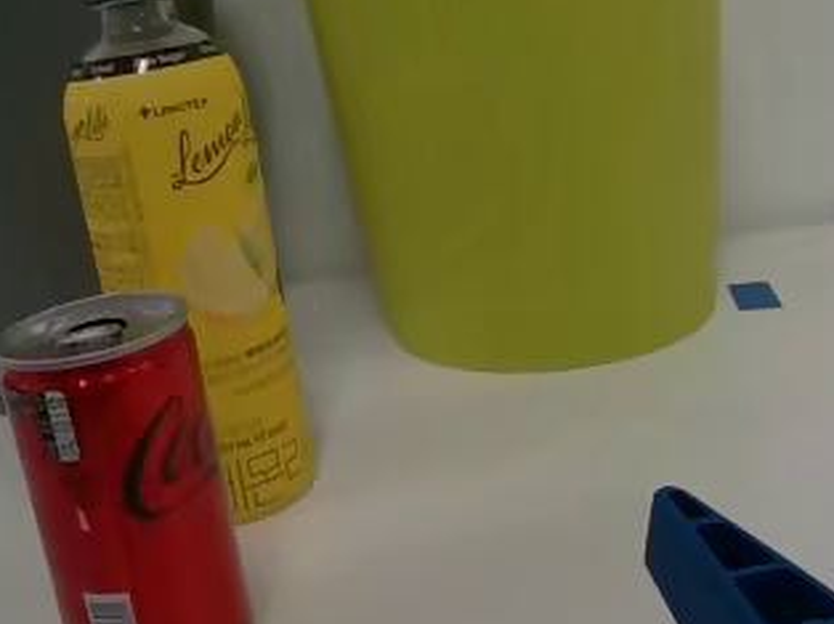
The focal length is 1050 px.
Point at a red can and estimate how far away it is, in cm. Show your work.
Location: (112, 434)
Edge pixels: (41, 526), (220, 479)
Apparent size = √((220 - 41)² + (526 - 479)²) = 185 px
Real size ≈ 4.8 cm
Distance = focal length × real size / apparent size = 1050 × 4.8 / 185 = 27.2 cm
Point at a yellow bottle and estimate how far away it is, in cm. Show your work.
Location: (163, 147)
Edge pixels: (93, 247), (267, 210)
Apparent size = √((267 - 93)² + (247 - 210)²) = 178 px
Real size ≈ 6.1 cm
Distance = focal length × real size / apparent size = 1050 × 6.1 / 178 = 36.0 cm
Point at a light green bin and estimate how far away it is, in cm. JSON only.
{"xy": [521, 75], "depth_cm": 41.3}
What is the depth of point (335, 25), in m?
0.451
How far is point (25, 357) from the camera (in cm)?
26.1
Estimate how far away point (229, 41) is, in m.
0.614
